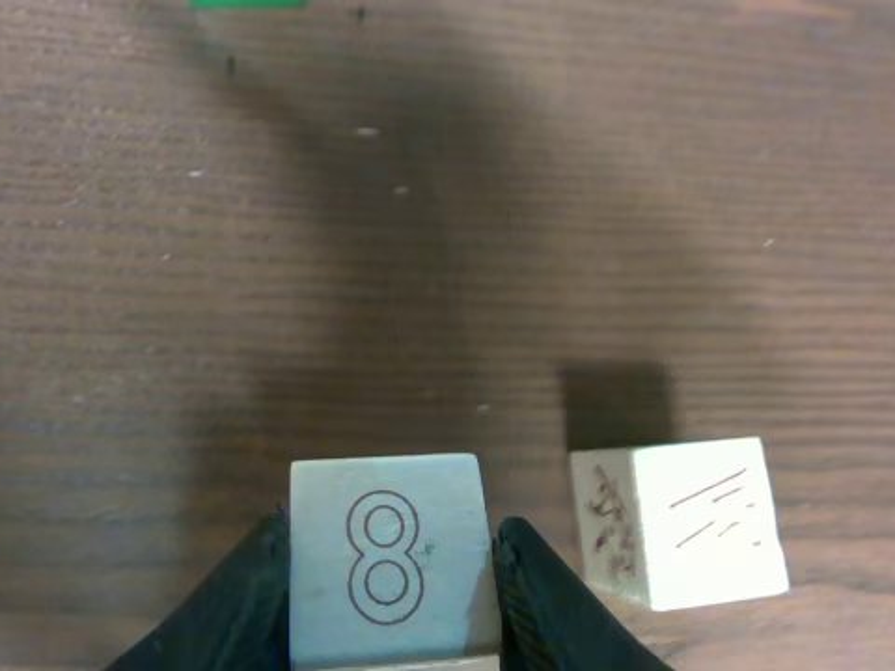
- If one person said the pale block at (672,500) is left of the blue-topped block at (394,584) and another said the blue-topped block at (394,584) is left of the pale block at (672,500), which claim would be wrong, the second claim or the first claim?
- The first claim.
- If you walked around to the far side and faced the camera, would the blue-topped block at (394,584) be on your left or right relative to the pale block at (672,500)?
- Right.
